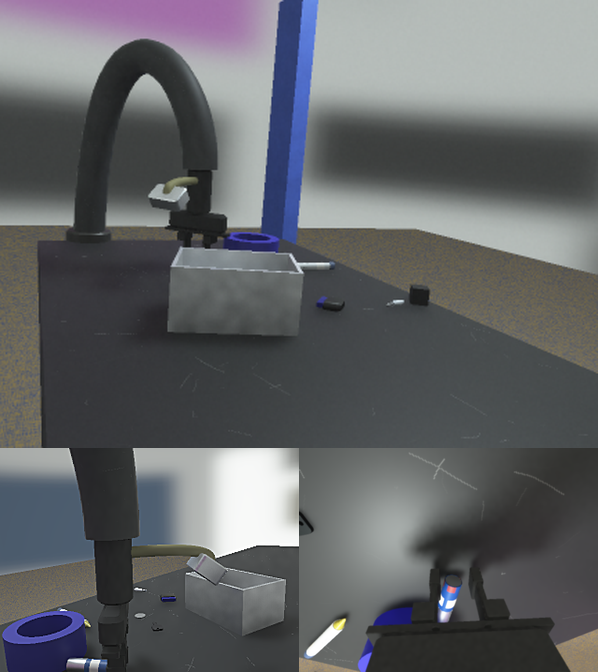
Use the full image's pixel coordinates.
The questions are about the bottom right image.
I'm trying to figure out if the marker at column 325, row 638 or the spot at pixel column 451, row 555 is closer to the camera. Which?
The spot at pixel column 451, row 555, I think.
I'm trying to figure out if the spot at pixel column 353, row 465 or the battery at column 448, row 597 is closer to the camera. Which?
The spot at pixel column 353, row 465, I think.
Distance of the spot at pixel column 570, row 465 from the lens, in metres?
About 0.108 metres.
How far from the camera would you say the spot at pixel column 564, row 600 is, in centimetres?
19.6 centimetres or so.
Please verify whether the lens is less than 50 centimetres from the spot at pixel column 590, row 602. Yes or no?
Yes.
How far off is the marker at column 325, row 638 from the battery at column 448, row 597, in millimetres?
That's roughly 180 millimetres.
